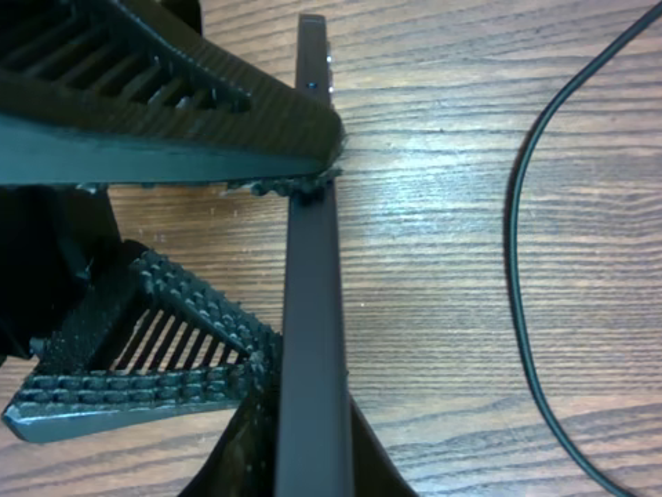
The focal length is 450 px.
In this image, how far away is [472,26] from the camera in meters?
0.223

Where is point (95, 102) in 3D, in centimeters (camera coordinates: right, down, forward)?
(-3.3, -2.1, 6.1)

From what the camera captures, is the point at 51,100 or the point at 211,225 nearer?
the point at 51,100

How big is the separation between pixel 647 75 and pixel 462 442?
0.193m

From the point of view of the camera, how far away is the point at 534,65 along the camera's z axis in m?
0.219

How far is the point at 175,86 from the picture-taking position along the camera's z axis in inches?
2.94

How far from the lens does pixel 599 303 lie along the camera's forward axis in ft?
0.693

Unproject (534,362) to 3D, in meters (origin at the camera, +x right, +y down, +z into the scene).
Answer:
(0.095, 0.053, 0.213)

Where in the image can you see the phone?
(315, 276)

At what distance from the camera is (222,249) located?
0.232 m

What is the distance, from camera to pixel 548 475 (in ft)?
0.690

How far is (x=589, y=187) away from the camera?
0.214 m

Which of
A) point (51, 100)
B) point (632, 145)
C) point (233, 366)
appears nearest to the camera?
point (51, 100)

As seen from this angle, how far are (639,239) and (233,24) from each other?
0.748 ft

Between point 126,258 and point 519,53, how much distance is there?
0.662ft

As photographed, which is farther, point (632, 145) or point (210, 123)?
point (632, 145)

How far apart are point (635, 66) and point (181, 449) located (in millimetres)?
292

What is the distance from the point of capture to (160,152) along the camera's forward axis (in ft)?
0.207
